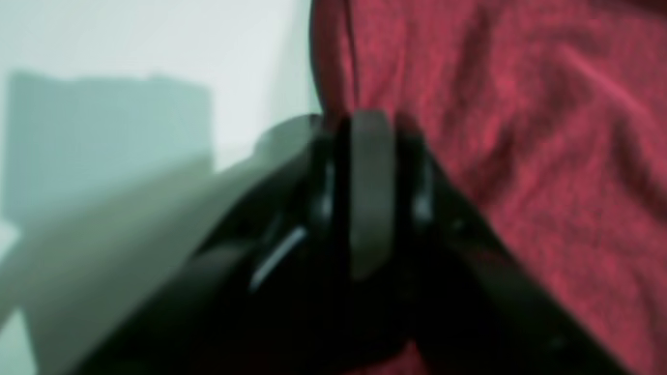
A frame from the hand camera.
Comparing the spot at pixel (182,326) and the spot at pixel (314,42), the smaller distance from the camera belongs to the spot at pixel (182,326).
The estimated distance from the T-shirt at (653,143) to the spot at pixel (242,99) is 4.5 in.
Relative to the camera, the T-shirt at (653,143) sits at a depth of 5.6 in.
